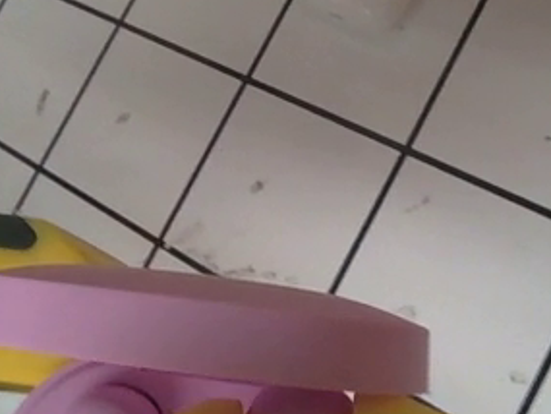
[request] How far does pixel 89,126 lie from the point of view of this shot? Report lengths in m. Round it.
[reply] 0.45 metres
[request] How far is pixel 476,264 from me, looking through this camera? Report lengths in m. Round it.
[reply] 0.35 metres
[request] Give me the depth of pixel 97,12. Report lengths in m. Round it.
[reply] 0.47 metres
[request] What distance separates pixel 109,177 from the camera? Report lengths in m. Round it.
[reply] 0.44 metres
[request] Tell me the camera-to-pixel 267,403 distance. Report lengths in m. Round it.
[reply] 0.09 metres
